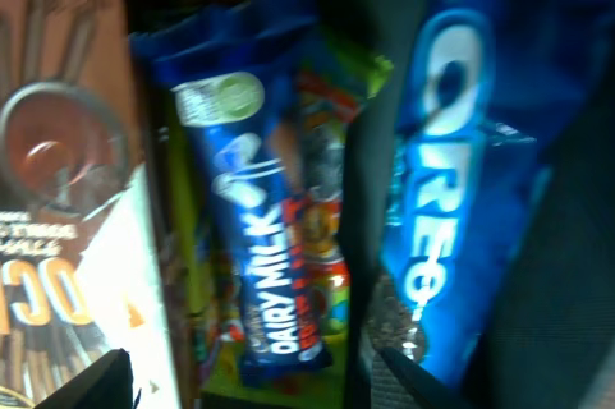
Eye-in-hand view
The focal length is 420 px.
To land the fingertips on the packet located at <220, 58>, translate the gripper 6 mm left, 67 mm up and 29 mm forward.
